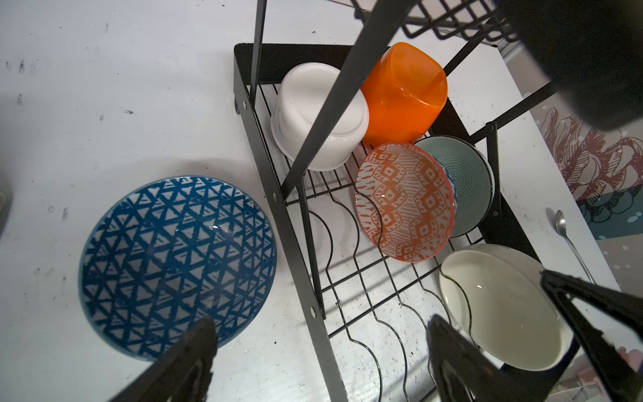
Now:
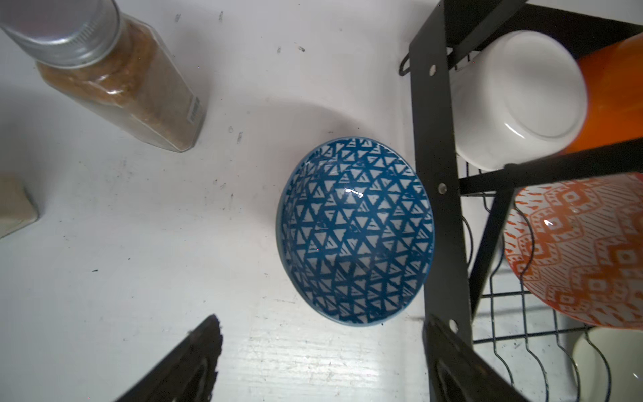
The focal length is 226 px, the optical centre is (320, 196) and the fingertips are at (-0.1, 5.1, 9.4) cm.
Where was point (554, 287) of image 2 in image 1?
[401, 244]
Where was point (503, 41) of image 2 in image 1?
[290, 73]
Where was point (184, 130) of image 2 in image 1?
out of view
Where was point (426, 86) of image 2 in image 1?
[247, 118]
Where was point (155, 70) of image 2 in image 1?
out of view
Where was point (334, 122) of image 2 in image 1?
[177, 169]
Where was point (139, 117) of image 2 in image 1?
out of view
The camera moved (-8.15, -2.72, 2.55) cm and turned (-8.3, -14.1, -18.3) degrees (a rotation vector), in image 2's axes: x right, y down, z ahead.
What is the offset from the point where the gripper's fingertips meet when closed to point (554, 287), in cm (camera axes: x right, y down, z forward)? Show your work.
Same point in image 1: (401, 244)
Lens distortion: small
Without the rotation = (401, 244) rotated by (8.3, 14.1, 18.3) degrees = (450, 249)
Shift in x = 450 - 554 = -104 px
Pixels from centre = 450 - 320 = 130 px
Depth = (focal length × move right - pixels from centre × move ahead) / shift = (226 × (-8.15) - 130 × 2.55) / (-104) = (-1841.9 - 331.5) / (-104) = -2173.4 / (-104) = 20.9 cm
Right of the camera ≈ 21.7 cm
Down from the camera ≈ 7.9 cm
From the fingertips = (right, down, depth) - fingertips = (21.7, 7.9, 20.9) - (-0.1, 5.1, 9.4) = (21.8, 2.8, 11.5) cm
If I closed now, would that point be between the fingertips? no
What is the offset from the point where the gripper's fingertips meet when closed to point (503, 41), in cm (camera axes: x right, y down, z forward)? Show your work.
Same point in image 1: (290, 73)
Lens distortion: small
Without the rotation = (290, 73) rotated by (8.3, 14.1, 18.3) degrees = (396, 29)
Shift in x = 396 - 503 = -107 px
Pixels from centre = 396 - 320 = 76 px
Depth = (focal length × move right - pixels from centre × move ahead) / shift = (226 × (-8.15) - 76 × 2.55) / (-107) = (-1841.9 - 193.8) / (-107) = -2035.7 / (-107) = 19.0 cm
Right of the camera ≈ 15.4 cm
Down from the camera ≈ -12.1 cm
From the fingertips = (right, down, depth) - fingertips = (15.4, -12.1, 19.0) - (-0.1, 5.1, 9.4) = (15.5, -17.2, 9.6) cm
If I closed now, would that point be between the fingertips? no
